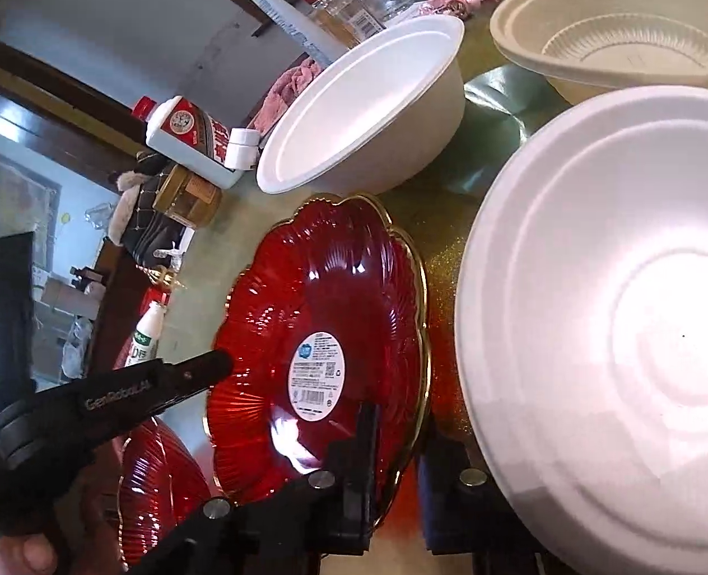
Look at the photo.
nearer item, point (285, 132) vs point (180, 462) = point (180, 462)
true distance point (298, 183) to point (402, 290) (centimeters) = 7.2
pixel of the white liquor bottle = (192, 134)
